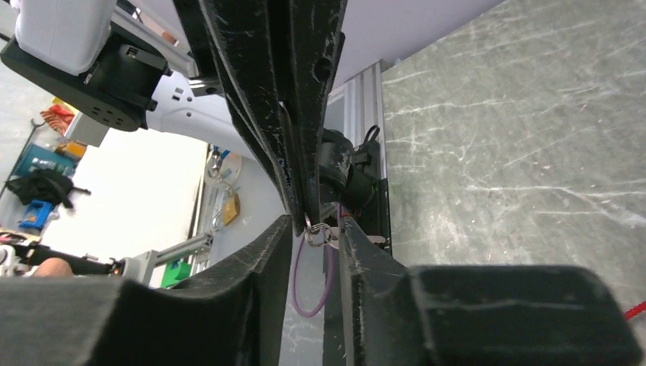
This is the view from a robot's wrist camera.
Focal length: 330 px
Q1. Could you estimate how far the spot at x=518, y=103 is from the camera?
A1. 43.8 cm

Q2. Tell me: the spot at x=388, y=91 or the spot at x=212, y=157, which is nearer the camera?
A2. the spot at x=388, y=91

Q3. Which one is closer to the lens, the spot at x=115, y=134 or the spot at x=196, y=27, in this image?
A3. the spot at x=196, y=27

